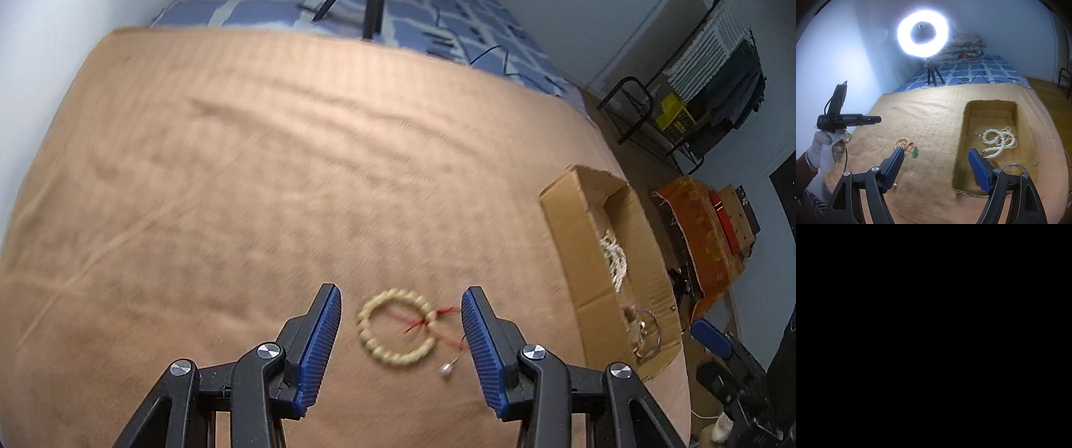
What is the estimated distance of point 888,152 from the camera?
327 millimetres

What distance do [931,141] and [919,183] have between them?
134mm

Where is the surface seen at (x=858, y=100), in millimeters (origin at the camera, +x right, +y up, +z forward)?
(-486, 124, 548)

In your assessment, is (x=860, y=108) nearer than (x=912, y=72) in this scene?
Yes

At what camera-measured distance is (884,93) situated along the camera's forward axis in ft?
2.444

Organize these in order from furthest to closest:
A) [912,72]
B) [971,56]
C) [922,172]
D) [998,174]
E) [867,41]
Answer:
[912,72] → [971,56] → [867,41] → [922,172] → [998,174]

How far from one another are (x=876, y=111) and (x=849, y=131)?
21.9cm

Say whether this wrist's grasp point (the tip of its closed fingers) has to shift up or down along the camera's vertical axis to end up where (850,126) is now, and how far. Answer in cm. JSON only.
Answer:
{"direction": "up", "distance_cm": 2.2}

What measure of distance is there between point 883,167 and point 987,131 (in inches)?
10.74

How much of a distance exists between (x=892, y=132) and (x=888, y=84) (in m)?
0.550

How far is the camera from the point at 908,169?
264 millimetres

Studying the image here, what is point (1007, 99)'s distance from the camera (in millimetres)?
367

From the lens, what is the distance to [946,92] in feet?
1.718

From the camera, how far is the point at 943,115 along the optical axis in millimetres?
399

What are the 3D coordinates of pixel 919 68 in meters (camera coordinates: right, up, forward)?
(-0.185, 0.618, 1.150)

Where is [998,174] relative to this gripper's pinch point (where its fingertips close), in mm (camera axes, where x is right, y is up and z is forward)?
(49, -6, -64)

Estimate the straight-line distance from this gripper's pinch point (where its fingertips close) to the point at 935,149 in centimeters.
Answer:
17.3

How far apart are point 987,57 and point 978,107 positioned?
3.865 feet

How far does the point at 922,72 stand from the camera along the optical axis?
105.6cm

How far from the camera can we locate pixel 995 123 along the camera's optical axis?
11.43 inches

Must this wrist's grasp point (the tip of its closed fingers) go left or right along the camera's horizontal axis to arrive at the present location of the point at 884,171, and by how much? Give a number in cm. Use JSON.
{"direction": "left", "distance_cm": 4.2}

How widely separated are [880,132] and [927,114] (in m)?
0.220

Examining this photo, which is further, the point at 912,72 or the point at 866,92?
the point at 912,72

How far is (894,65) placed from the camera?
2.633 ft

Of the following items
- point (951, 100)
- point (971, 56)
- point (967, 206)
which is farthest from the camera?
point (971, 56)

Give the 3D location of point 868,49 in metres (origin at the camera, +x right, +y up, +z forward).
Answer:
(-0.477, 0.513, 0.529)

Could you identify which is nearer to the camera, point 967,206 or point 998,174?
point 998,174
